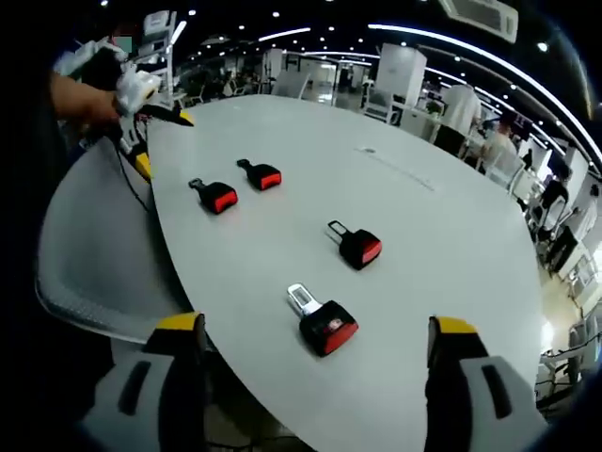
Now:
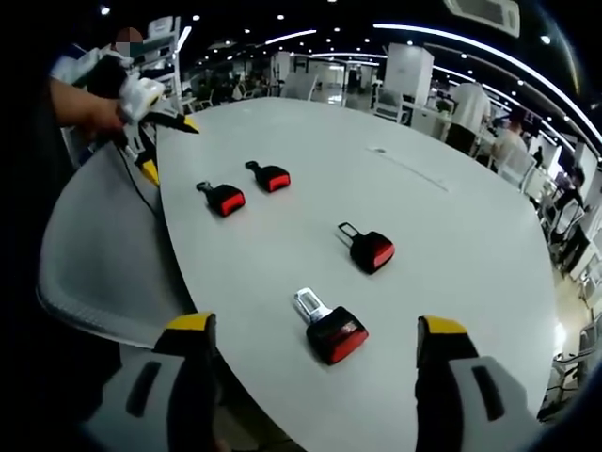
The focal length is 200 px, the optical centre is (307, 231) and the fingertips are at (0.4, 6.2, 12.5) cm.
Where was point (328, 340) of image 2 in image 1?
[321, 332]
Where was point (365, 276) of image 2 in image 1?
[354, 271]
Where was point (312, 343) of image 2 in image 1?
[305, 336]
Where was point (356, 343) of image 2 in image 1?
[347, 334]
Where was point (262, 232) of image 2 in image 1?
[254, 229]
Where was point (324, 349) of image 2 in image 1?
[318, 342]
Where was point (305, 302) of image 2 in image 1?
[297, 297]
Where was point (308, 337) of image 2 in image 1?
[302, 330]
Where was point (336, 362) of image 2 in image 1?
[328, 353]
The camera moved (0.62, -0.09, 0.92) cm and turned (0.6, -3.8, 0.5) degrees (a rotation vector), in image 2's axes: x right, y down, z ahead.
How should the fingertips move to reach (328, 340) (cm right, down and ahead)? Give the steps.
Same point in image 1: (321, 332)
Lens distortion: too large to triangulate
Estimated depth ~ 16.7 cm
Right of the camera ~ 2.0 cm
Down from the camera ~ 10.2 cm
Offset = (right, down, depth) - fingertips = (2.0, 10.2, 16.7) - (0.4, 6.2, 12.5) = (1.6, 4.0, 4.2) cm
Between the fingers? no
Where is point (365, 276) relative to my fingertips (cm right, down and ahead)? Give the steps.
Same point in image 1: (354, 271)
Lens distortion: small
Corrected for the turn = (354, 271) rotated by (-0.6, 3.8, -0.5) degrees = (369, 273)
Disparity in x = 369 - 365 = 4 px, too small to triangulate
Estimated depth ~ 24.9 cm
Right of the camera ~ 7.6 cm
Down from the camera ~ 5.9 cm
Offset = (right, down, depth) - fingertips = (7.6, 5.9, 24.9) - (0.4, 6.2, 12.5) = (7.2, -0.3, 12.4) cm
Between the fingers? no
